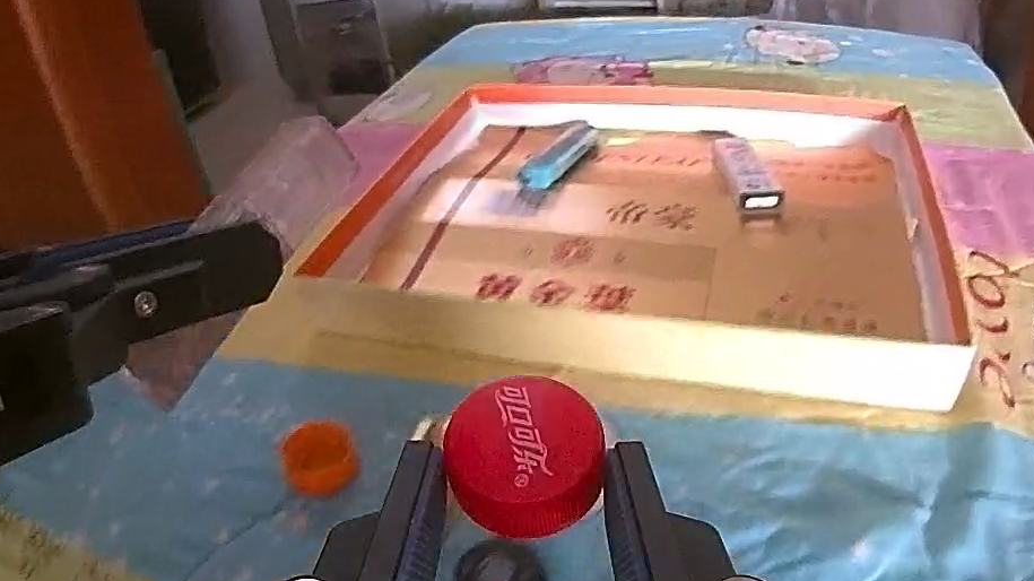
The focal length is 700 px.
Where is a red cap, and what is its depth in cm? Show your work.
Position in the image: (527, 443)
Edge pixels: (524, 376), (524, 538)
Size in pixels = 538 - 376 = 162 px
Actual size ≈ 3.0 cm
Distance from the camera = focal length · actual size / size in pixels = 700 · 3.0 / 162 = 13.0 cm
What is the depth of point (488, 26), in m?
0.728
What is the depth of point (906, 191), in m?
0.351
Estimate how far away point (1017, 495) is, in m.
0.202
